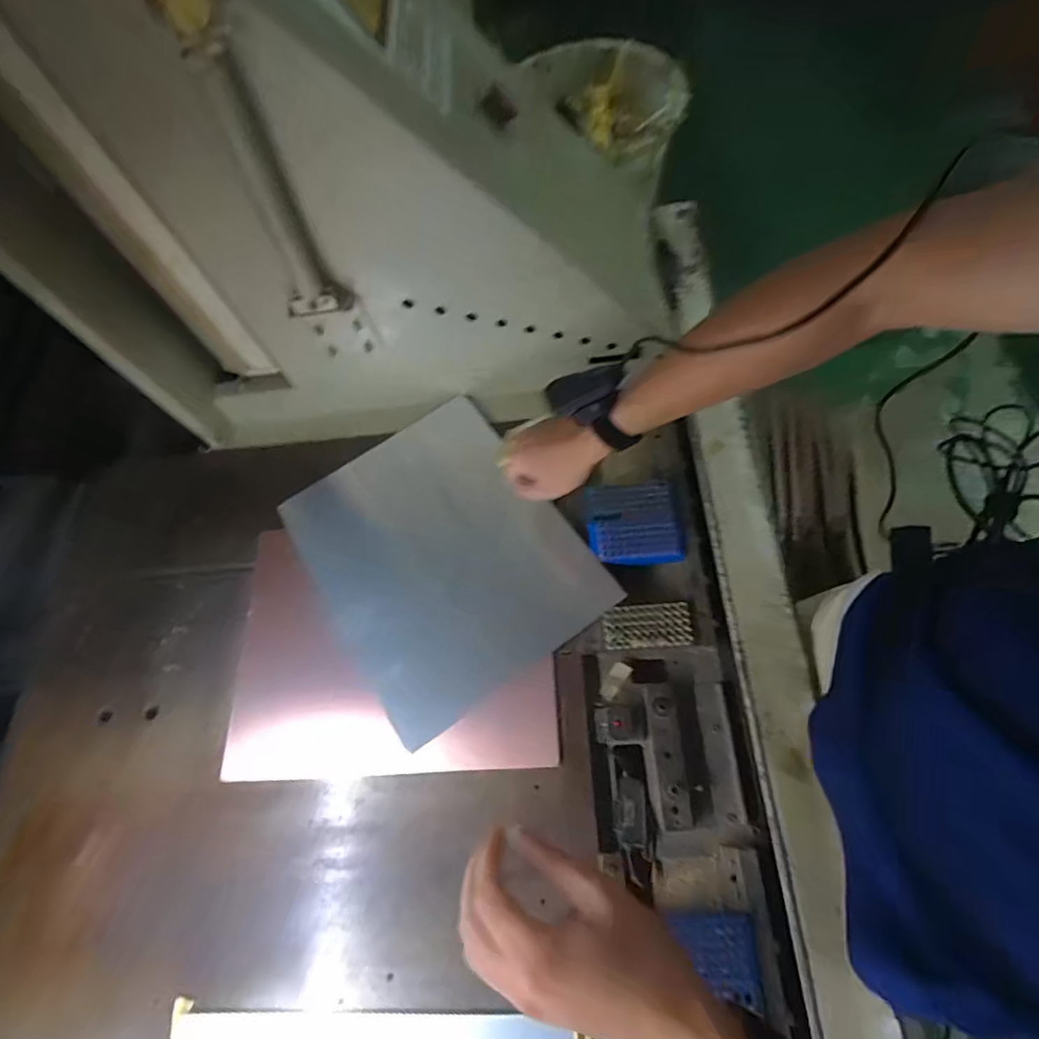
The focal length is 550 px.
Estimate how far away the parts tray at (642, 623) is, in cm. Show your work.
Opposite edges: (601, 630), (694, 623)
Actual size: about 11.4 cm
Size in pixels = sqrt((694 - 601)^2 + (630 - 623)^2) = 93 px
Distance from the camera = focal length * actual size / size in pixels = 550 * 11.4 / 93 = 67.4 cm
